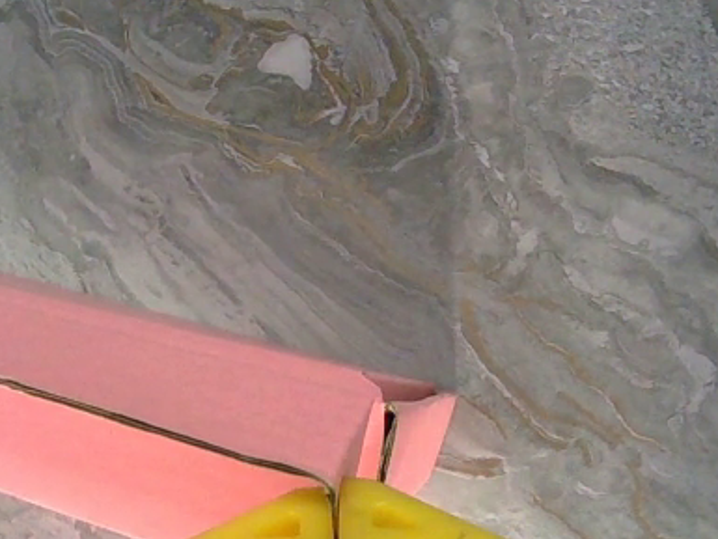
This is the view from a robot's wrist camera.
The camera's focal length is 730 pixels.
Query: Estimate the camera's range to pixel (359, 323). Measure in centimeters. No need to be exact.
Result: In camera coordinates, pixel (359, 323) has a depth of 24 cm.
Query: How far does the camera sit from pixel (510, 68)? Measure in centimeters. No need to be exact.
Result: From the lens, pixel (510, 68) is about 24 cm away.
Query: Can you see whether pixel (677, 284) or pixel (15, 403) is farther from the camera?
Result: Between pixel (677, 284) and pixel (15, 403), the one lying at greater depth is pixel (677, 284).
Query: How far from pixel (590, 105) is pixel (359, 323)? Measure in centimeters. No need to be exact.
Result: The Euclidean distance from pixel (359, 323) to pixel (590, 105) measures 10 cm.
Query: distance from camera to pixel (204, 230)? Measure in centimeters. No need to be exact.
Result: Measured from the camera, pixel (204, 230) is 25 cm away.
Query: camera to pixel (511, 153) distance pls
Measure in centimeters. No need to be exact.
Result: The camera is separated from pixel (511, 153) by 24 cm.
